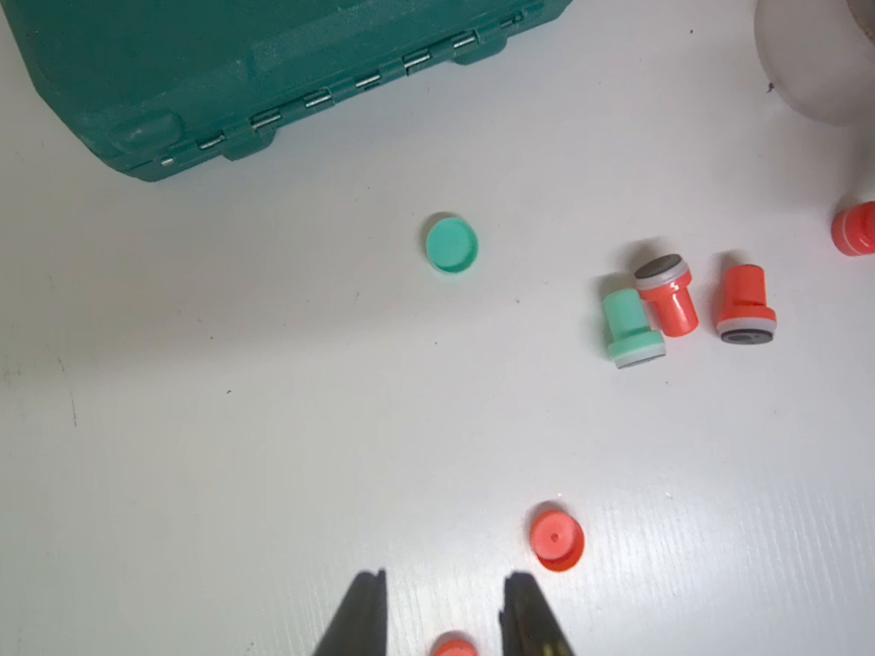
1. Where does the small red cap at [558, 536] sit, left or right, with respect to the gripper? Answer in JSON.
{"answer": "right"}
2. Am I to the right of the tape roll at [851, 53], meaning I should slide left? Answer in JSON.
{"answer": false}
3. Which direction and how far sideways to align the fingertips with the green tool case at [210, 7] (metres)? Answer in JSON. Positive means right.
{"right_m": -0.092}
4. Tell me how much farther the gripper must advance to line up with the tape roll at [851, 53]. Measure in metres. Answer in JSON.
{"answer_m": 0.206}
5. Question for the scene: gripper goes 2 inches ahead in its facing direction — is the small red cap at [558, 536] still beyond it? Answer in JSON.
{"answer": true}
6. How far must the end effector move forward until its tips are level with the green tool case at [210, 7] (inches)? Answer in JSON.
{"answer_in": 6.4}
